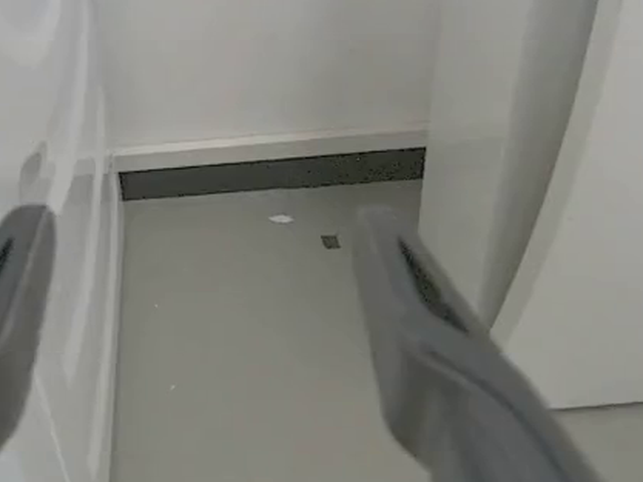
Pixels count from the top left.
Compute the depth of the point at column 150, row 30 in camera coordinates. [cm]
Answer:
75.7 cm
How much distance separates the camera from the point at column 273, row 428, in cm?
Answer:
64.5 cm
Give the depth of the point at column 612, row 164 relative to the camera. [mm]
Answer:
475 mm
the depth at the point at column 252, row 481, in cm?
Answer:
60.7 cm
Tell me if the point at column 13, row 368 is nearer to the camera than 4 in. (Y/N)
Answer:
Y
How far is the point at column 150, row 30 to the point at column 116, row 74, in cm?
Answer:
6.5 cm
